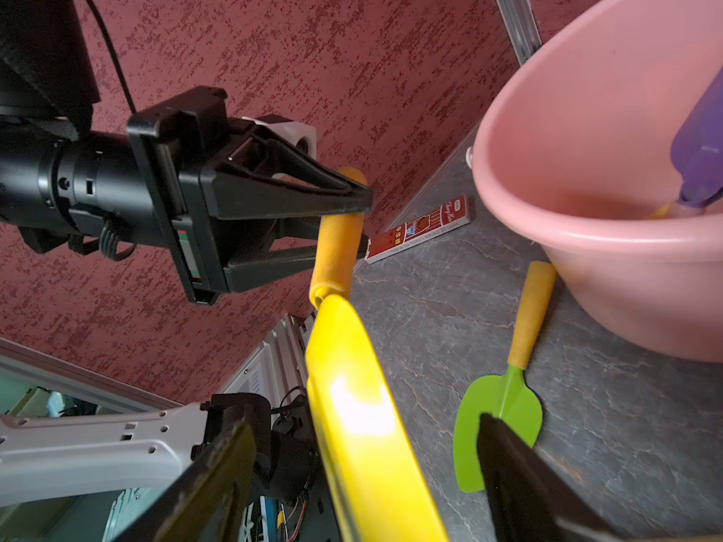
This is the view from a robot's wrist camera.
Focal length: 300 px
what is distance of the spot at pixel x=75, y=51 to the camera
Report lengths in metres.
About 0.143 m.
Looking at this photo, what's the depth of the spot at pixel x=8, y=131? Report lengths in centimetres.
About 14.8 cm.
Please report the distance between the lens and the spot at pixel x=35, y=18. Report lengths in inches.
About 5.0 in.
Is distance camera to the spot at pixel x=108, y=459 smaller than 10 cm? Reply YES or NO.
NO.
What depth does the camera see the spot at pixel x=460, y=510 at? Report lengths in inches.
About 10.7 in.
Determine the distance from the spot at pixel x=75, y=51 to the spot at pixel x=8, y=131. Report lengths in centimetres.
About 5.1 cm.
